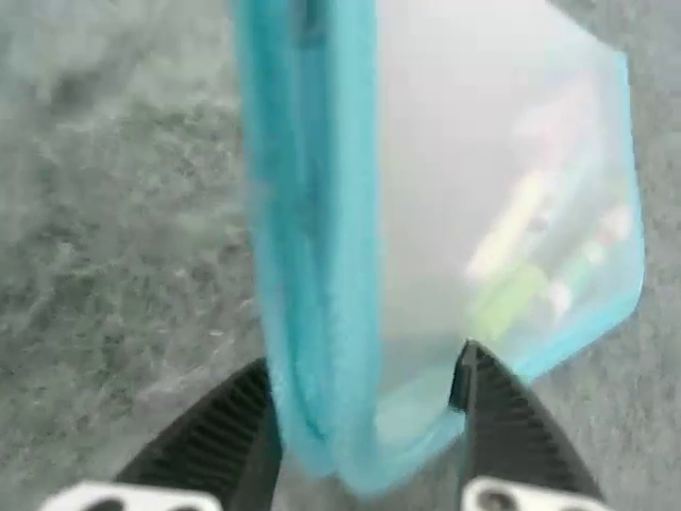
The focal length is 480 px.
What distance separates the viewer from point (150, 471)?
79 millimetres

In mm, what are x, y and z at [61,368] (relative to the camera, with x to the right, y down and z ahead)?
(-88, 34, 147)

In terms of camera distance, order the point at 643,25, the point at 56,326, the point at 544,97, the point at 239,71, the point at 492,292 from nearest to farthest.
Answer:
the point at 56,326 → the point at 239,71 → the point at 492,292 → the point at 544,97 → the point at 643,25

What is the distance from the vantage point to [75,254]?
0.151 m

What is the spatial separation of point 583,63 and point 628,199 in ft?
0.235

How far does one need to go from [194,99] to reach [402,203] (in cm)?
8.3

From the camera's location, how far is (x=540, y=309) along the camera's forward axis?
0.201 meters

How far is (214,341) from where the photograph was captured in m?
0.163

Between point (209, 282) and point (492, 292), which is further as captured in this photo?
point (492, 292)

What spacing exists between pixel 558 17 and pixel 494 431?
221 mm

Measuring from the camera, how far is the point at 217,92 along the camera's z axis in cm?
17.2

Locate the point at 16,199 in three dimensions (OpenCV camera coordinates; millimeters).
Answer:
(-102, -17, 146)

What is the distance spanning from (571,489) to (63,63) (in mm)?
180

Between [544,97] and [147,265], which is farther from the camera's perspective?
[544,97]

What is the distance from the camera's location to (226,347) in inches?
6.47

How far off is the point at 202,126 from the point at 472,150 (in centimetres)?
10.4

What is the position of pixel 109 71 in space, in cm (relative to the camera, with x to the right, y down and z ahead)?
(-8.0, -6.1, 15.9)

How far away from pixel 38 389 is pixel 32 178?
0.211 feet

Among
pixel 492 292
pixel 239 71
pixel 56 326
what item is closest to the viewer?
pixel 56 326

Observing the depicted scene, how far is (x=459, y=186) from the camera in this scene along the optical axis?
0.623ft

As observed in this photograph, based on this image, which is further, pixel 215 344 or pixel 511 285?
pixel 511 285

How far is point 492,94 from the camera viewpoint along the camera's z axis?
0.199 metres

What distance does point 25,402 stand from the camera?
0.142 m
